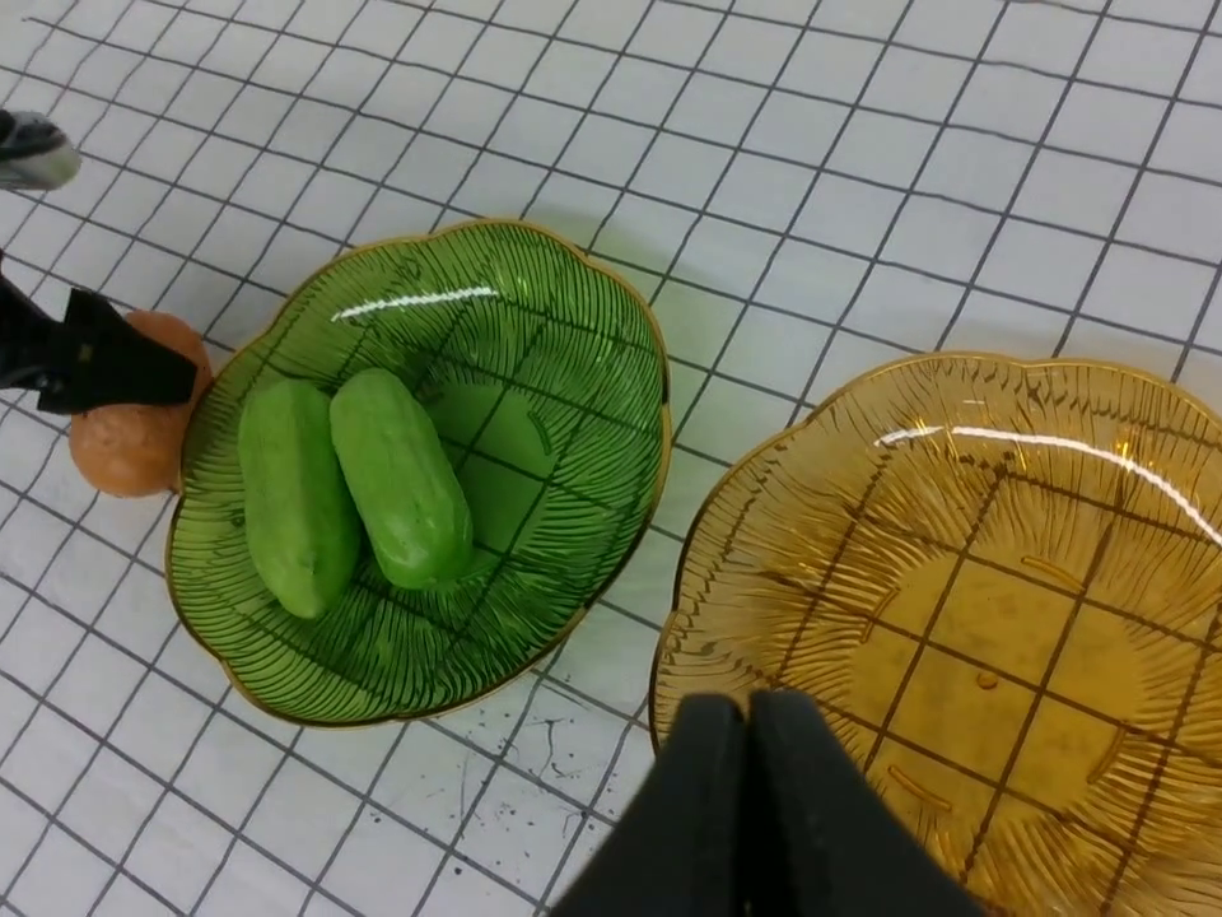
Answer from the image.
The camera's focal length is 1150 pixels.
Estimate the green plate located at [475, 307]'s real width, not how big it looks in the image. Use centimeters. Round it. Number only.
24
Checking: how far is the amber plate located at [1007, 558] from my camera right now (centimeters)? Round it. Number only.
46
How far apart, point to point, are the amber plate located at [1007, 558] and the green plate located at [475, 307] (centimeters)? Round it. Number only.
29
